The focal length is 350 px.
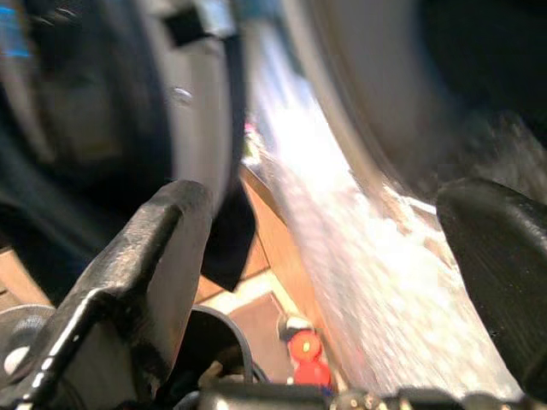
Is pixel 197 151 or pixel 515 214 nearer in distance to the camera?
pixel 515 214

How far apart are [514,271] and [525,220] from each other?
1.0 centimetres

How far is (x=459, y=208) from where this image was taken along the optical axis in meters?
0.09

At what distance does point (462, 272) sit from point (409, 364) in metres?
0.11

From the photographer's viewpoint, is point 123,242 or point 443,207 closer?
point 123,242

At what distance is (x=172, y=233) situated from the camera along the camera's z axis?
6.7 cm

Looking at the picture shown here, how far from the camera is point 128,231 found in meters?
0.07

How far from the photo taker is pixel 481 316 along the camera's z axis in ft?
0.27

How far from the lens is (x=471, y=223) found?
82 mm

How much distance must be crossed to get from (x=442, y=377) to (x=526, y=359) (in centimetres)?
10.3

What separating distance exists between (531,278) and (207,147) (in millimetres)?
190

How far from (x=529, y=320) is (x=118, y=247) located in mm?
81

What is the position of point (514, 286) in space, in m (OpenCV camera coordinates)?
(0.049, 0.017, 0.070)

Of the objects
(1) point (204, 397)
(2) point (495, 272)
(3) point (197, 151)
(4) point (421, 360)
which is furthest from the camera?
(3) point (197, 151)

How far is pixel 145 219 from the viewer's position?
70 mm

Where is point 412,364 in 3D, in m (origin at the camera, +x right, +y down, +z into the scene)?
(0.070, 0.082, 0.174)

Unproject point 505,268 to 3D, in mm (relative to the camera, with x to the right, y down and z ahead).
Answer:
(48, 14, 72)

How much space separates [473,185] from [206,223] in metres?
0.07

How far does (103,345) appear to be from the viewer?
0.182 feet

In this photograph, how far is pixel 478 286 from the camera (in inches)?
3.25

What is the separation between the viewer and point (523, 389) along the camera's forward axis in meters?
0.07

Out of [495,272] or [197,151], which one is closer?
[495,272]

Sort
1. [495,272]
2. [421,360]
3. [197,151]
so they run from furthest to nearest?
[197,151] > [421,360] > [495,272]
